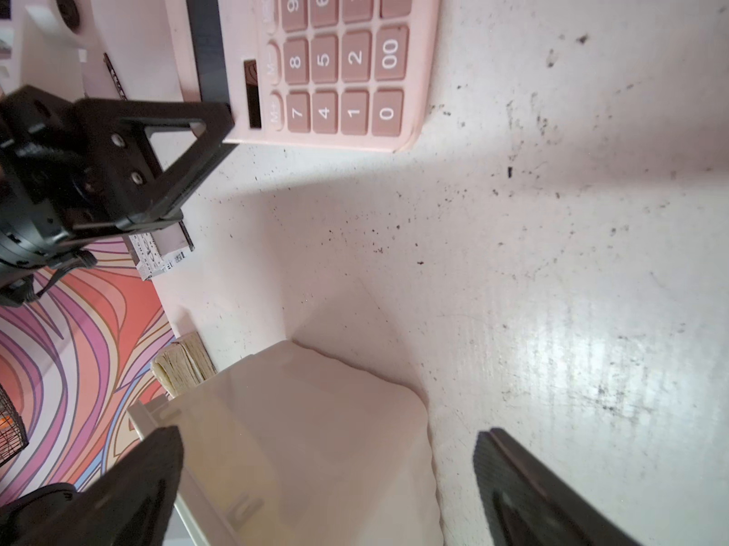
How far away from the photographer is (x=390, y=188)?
179 mm

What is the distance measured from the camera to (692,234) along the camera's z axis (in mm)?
116

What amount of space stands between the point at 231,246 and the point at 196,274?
142mm

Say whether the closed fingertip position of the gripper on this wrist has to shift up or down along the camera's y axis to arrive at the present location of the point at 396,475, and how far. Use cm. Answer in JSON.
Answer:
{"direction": "down", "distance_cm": 5.8}

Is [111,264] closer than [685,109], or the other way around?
[685,109]

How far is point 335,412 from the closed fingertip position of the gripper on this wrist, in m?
0.12

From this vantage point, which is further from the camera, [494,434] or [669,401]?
[669,401]

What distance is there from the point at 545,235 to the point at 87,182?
247 millimetres

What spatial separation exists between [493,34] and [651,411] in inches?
6.31

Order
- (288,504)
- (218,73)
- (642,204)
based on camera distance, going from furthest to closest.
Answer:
(218,73) > (288,504) > (642,204)

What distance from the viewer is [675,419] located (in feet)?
0.46

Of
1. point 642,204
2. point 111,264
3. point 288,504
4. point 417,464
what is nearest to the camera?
point 642,204

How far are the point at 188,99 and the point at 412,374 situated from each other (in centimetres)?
23.4

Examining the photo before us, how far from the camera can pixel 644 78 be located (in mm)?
109

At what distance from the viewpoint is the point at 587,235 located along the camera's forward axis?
13.4 centimetres

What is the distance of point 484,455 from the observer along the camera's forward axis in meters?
0.10

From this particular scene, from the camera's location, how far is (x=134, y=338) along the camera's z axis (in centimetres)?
62.7

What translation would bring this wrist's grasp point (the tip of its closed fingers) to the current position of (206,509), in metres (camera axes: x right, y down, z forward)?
(-0.063, 0.051, 0.038)

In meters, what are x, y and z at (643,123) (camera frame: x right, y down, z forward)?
(0.092, -0.047, 0.113)

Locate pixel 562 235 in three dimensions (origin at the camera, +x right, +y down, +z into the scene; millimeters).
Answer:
(83, -15, 139)

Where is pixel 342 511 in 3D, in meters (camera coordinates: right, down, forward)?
(-0.011, 0.109, 0.149)

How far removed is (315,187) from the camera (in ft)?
0.71

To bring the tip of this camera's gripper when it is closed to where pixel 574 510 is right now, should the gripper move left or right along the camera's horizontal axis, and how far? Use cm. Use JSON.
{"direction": "right", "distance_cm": 5.2}

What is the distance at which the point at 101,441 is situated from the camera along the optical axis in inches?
23.40

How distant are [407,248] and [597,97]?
0.10 m

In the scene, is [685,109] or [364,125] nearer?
[685,109]

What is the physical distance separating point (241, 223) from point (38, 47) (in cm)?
17.1
